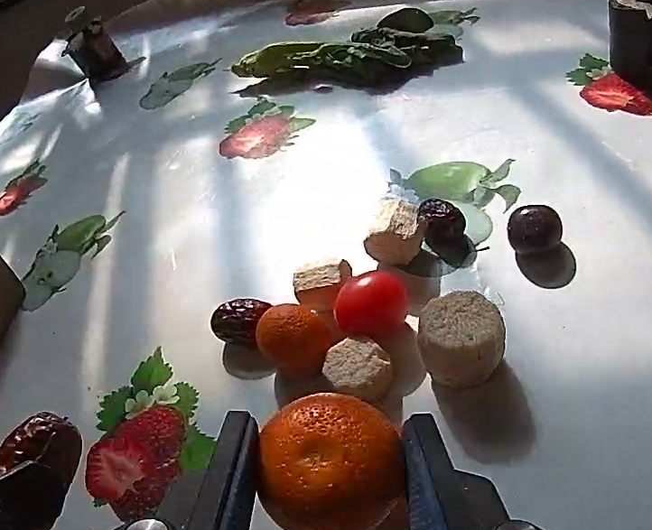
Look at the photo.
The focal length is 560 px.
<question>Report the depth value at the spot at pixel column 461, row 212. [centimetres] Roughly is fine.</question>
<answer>29</answer>
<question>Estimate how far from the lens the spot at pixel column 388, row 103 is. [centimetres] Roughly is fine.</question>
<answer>39</answer>
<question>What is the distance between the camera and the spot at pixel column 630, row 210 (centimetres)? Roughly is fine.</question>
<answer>25</answer>
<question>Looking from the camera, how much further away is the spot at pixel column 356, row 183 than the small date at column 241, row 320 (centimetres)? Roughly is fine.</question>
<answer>8</answer>
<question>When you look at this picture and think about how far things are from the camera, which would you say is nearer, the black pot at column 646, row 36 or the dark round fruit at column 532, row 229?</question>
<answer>dark round fruit</answer>
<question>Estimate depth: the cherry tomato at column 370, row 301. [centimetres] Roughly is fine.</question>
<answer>23</answer>
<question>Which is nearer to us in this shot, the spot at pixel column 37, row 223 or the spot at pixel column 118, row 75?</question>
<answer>spot at pixel column 37, row 223</answer>
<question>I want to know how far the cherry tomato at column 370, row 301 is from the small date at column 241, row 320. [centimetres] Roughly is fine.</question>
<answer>6</answer>
